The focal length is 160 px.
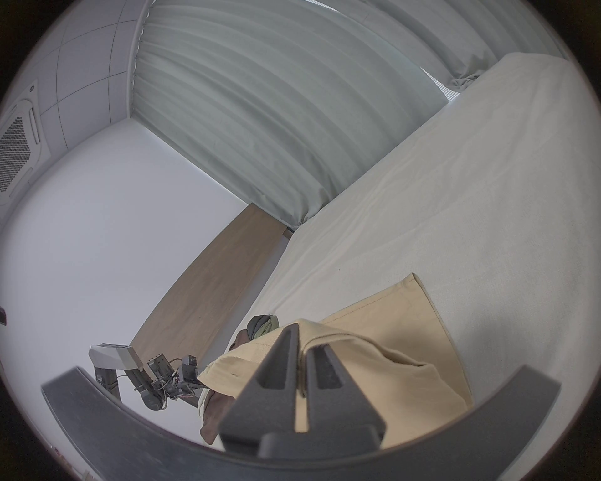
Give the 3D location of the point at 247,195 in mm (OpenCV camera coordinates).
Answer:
(-451, -392, 1342)

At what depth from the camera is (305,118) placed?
809 millimetres

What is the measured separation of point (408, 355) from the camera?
0.148 meters

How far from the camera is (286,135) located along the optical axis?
93.7cm

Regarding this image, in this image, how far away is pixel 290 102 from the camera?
75.8 cm

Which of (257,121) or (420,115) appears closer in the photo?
(420,115)

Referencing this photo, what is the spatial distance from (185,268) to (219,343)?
0.529 metres

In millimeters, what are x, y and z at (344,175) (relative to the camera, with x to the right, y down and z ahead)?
(289, -423, 985)

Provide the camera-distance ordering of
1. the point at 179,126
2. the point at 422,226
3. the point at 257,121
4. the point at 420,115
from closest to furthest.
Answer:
the point at 422,226
the point at 420,115
the point at 257,121
the point at 179,126

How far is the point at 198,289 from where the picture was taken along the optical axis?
0.897m

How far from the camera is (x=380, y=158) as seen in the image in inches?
32.55

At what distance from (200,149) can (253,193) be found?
0.626 m

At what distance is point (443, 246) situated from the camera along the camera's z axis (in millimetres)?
206

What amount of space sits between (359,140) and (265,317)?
1.000 meters

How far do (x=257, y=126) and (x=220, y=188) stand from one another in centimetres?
68.4

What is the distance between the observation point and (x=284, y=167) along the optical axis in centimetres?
109.5

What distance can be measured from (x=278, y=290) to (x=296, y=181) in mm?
773

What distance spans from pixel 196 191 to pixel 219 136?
49.8 centimetres

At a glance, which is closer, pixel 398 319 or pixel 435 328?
pixel 435 328

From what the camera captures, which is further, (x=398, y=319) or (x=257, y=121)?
(x=257, y=121)

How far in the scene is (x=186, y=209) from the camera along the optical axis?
3.655 ft

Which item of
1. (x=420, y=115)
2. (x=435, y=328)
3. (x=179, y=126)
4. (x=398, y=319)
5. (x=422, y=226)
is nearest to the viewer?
(x=435, y=328)

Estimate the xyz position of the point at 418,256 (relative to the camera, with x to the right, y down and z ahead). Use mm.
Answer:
(206, 27, 243)
